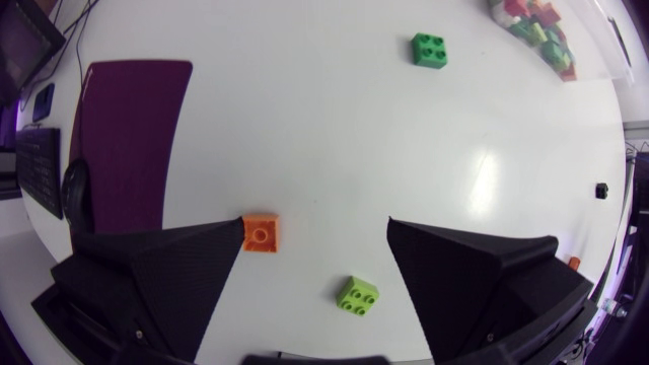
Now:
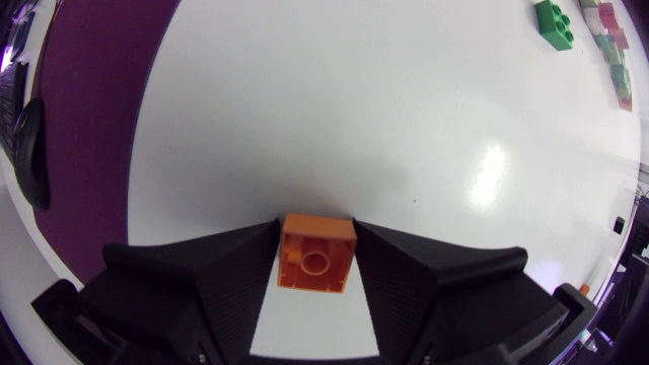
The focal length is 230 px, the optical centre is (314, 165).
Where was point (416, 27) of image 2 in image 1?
[301, 105]
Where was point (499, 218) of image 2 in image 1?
[390, 207]
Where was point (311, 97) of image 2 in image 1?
[251, 155]
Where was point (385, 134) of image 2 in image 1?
[290, 167]
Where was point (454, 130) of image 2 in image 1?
[332, 157]
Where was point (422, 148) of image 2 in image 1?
[312, 171]
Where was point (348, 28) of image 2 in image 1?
[264, 116]
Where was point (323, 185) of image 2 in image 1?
[263, 198]
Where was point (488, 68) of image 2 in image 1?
[355, 113]
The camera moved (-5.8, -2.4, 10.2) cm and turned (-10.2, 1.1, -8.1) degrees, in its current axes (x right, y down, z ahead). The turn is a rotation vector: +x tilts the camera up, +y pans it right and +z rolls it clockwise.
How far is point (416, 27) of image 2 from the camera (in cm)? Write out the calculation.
In image 1: (301, 105)
Lens distortion: too large to triangulate
Depth ≈ 9.5 cm
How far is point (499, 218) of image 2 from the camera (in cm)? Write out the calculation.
In image 1: (390, 207)
Lens distortion: too large to triangulate
Depth ≈ 11.4 cm
